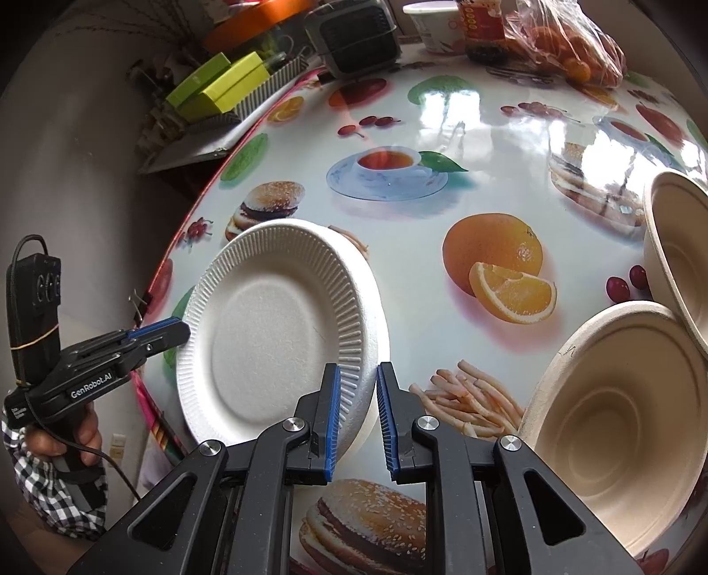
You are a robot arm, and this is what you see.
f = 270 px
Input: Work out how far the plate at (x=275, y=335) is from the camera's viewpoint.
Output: Maybe 16.6 centimeters.
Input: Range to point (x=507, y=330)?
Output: Around 13.3 centimeters.
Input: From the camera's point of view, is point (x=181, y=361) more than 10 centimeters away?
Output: Yes.
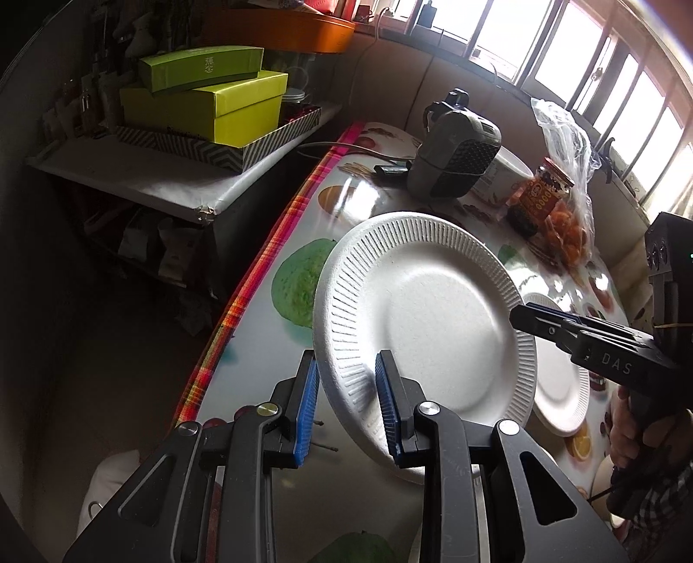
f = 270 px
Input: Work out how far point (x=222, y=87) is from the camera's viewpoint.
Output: Maybe 21.9 centimeters.
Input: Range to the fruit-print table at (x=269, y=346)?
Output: Around 18.0 centimeters.
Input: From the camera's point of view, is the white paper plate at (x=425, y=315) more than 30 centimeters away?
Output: No.
